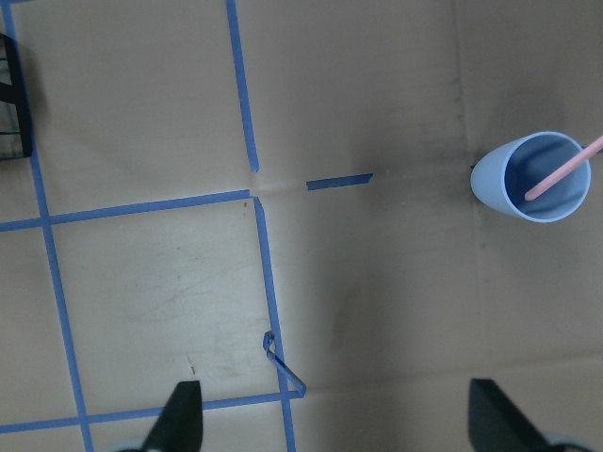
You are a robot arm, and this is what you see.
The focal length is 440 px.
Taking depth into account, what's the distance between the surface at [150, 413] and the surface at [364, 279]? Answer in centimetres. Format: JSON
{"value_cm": 29.7}
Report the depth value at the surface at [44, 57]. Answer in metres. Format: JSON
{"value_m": 0.469}
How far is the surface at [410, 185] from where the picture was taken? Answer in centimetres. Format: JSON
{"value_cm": 48.3}
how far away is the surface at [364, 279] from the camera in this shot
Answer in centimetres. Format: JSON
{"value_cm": 49.5}
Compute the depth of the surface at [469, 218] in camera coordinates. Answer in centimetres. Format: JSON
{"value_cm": 48.7}
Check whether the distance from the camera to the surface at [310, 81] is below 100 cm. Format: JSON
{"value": true}
